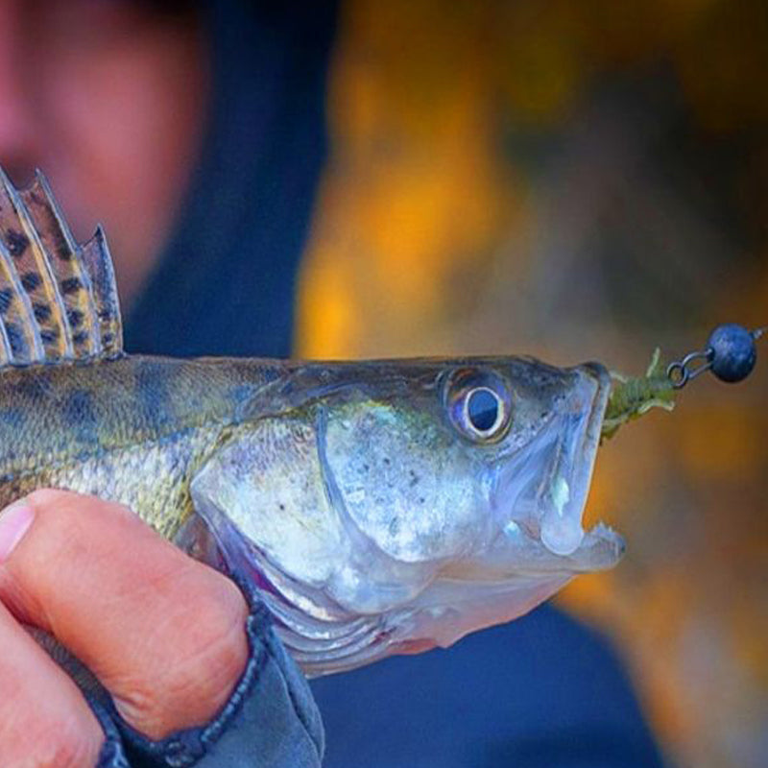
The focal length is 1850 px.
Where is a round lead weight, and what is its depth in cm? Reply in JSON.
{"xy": [732, 351], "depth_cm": 28.9}
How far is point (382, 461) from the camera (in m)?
0.267
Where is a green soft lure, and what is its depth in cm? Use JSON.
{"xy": [637, 396], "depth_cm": 27.9}
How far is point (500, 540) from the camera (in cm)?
26.5
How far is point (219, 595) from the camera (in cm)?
24.6
